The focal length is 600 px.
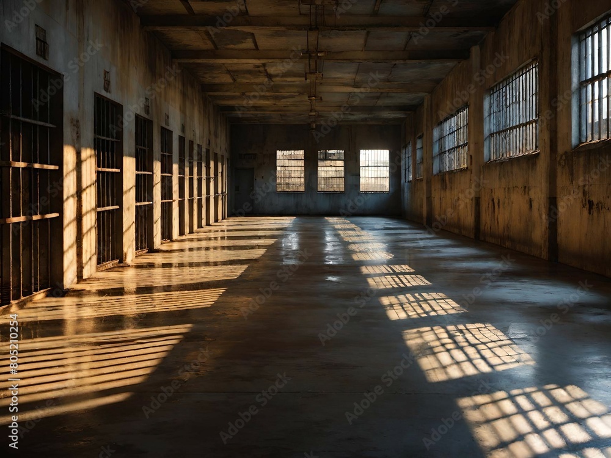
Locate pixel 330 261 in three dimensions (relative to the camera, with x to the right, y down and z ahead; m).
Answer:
(0.49, 0.63, 11.91)

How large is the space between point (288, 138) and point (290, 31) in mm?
18768

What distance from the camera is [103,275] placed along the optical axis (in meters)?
10.1

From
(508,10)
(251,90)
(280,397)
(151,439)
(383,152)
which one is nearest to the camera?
(151,439)

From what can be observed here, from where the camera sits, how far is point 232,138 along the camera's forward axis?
111 ft

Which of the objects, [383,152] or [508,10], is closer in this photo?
[508,10]

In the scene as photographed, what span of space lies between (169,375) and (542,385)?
261cm

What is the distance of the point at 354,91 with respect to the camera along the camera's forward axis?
74.7 ft

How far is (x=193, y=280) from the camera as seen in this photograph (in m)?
9.34

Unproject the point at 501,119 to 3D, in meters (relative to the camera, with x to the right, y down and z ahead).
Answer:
(4.90, -2.73, 15.02)

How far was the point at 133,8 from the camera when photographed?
13023 mm

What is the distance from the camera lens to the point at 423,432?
10.8ft

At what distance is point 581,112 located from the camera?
10.5 m

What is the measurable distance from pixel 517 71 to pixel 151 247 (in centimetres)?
950

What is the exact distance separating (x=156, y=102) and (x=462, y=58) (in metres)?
8.70

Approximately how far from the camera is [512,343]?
5301 mm

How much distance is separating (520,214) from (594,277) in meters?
4.20

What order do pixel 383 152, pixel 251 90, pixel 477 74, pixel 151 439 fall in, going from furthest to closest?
pixel 383 152
pixel 251 90
pixel 477 74
pixel 151 439

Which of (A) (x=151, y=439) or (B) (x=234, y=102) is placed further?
(B) (x=234, y=102)

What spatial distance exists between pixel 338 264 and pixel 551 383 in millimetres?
7362

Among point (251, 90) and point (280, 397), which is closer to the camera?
point (280, 397)

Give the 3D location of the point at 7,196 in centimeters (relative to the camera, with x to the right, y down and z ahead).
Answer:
(-351, -39, 711)

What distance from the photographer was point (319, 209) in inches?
1368
